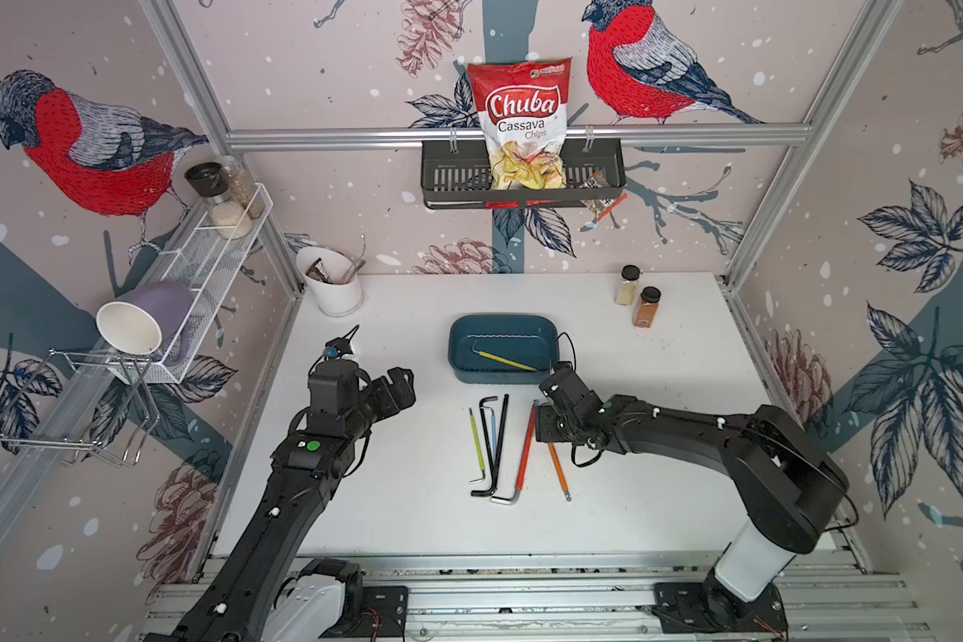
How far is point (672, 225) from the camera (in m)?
1.179
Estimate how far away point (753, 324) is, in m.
1.196
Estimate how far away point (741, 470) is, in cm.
47.1
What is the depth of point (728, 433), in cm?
51.5
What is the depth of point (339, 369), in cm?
62.2
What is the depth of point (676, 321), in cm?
114.4
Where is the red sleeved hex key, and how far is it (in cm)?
(523, 460), 91.3 cm
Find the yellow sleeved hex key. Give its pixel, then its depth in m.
(472, 343), 1.092 m
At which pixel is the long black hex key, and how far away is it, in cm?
(506, 398), 100.3 cm
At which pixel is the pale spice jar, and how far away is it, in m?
(626, 294), 1.159 m
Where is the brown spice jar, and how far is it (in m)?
(645, 317), 1.101 m
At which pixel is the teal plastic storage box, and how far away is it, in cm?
(480, 347), 109.8 cm
